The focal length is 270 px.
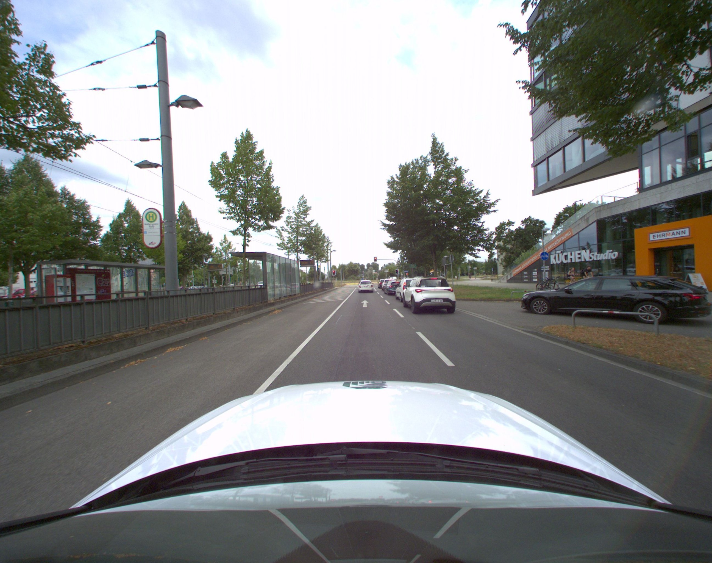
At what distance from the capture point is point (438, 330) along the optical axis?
7799mm

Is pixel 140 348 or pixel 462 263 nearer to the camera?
pixel 140 348

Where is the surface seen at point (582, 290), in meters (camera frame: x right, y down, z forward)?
(7.84, 0.36, 9.42)

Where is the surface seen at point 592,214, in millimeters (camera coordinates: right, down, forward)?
(19116, -5296, 21994)

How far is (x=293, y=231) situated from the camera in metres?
22.4

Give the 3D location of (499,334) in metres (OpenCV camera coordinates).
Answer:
(3.62, 1.41, 6.97)

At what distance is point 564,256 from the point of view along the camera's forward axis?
83.9 ft

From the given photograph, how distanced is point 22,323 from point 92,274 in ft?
57.6

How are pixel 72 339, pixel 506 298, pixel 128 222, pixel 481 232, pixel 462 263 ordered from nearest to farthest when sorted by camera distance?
pixel 72 339 < pixel 506 298 < pixel 481 232 < pixel 128 222 < pixel 462 263

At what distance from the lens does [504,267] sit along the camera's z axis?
77.5 metres

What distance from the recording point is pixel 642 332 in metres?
6.31

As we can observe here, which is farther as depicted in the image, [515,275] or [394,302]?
[515,275]

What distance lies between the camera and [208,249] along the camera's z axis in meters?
42.5

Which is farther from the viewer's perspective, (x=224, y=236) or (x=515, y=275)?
(x=515, y=275)

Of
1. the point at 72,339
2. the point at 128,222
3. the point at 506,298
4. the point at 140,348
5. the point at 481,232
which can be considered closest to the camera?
the point at 72,339

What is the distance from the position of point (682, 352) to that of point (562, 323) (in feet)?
9.85

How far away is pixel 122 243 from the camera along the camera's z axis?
3137cm

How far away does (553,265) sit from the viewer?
27.4 meters

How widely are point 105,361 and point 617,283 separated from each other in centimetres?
1449

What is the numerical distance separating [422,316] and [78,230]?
110ft

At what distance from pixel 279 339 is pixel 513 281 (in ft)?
121

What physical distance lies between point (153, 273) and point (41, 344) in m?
21.0

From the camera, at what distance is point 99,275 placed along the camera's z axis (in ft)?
57.3
